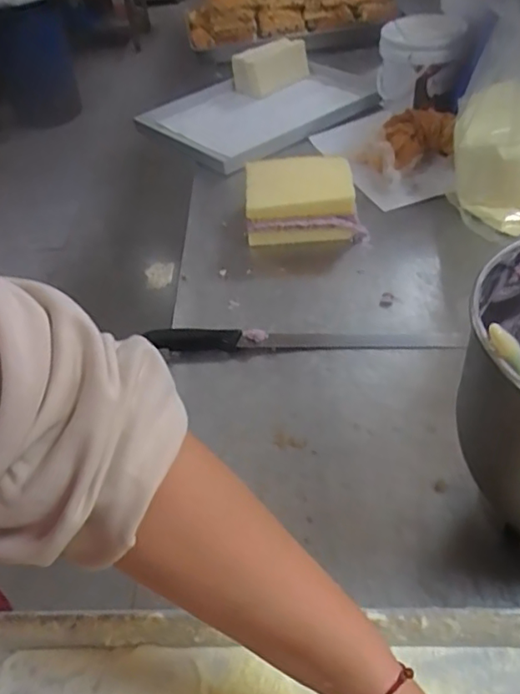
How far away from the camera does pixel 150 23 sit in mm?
2334

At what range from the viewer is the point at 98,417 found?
0.872 ft

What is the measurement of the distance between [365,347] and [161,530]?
16.40 inches

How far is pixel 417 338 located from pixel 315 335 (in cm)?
12.1

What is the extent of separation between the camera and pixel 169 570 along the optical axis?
0.994 ft

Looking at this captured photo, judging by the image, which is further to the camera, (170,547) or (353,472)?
(353,472)

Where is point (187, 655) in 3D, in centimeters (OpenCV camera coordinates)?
(-5.7, 24.4, 45.1)

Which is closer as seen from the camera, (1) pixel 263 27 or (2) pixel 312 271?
(2) pixel 312 271

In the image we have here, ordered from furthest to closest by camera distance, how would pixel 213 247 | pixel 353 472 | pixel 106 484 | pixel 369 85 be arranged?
pixel 369 85, pixel 213 247, pixel 353 472, pixel 106 484

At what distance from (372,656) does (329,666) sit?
2.4 cm

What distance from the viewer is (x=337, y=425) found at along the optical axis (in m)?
0.59

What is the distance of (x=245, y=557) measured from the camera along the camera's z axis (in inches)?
11.87

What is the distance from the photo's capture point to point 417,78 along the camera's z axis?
2.976ft

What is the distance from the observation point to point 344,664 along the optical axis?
0.989ft

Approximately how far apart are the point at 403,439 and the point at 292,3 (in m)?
0.92

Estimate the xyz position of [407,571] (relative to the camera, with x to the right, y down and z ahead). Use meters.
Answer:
(0.128, 0.195, 0.488)

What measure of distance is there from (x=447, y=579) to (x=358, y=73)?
889 millimetres

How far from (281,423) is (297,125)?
672 mm

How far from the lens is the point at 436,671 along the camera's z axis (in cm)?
42.6

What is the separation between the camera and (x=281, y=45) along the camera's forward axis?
3.477 feet

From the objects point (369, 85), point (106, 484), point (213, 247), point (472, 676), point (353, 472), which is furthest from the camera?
point (369, 85)

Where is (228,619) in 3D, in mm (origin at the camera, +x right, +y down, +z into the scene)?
(-17, 148, 309)

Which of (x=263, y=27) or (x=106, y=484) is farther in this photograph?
(x=263, y=27)
